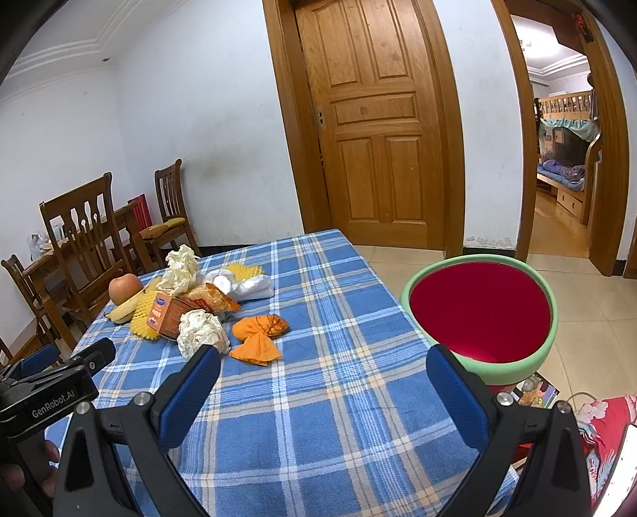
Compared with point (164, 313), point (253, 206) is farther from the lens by one thousand four hundred twenty-four millimetres.
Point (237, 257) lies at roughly five hundred two millimetres from the camera.
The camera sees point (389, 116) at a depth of one thousand two hundred ninety-three millimetres.
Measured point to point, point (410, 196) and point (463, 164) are four hundred fifty-eight millimetres apart.
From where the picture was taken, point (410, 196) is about one thousand four hundred seventy-nine millimetres away.
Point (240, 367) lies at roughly two hundred thirty millimetres from the camera.
